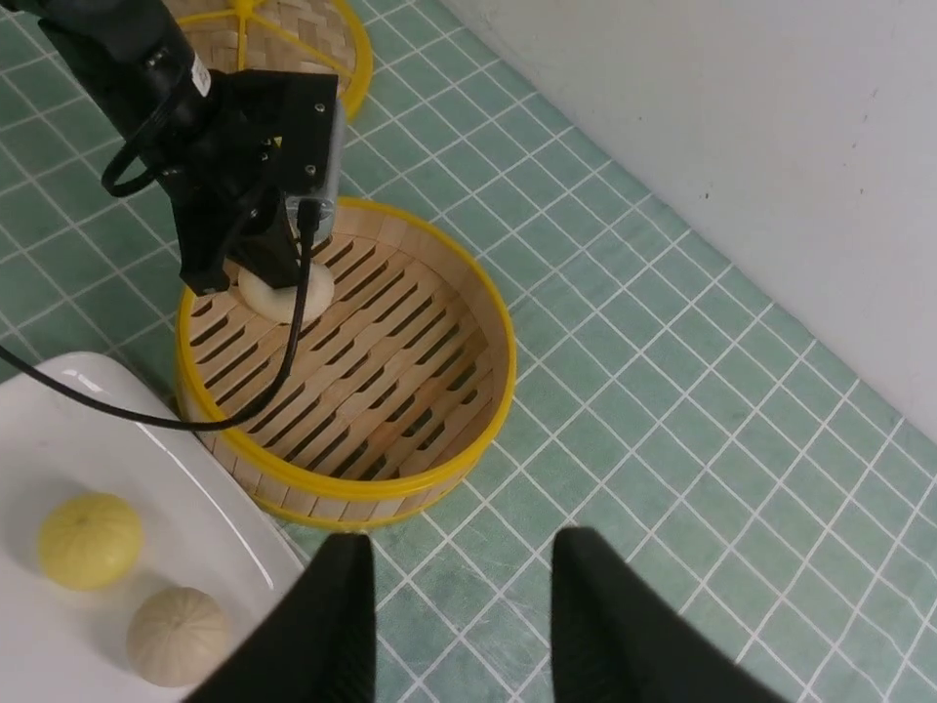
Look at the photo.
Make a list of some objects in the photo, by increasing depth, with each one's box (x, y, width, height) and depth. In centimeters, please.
1. yellow bun: [37, 493, 107, 98], 48.5 cm
2. bamboo steamer basket: [177, 198, 338, 332], 60.2 cm

